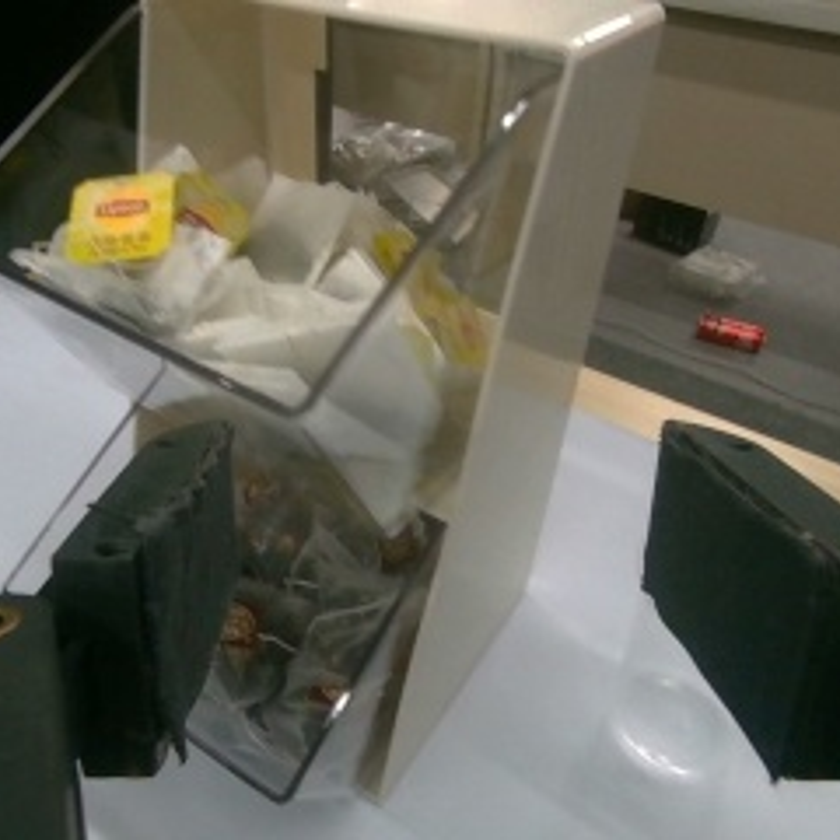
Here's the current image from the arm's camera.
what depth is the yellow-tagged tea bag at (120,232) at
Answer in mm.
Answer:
199
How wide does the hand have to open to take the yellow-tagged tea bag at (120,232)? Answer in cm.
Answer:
2.8
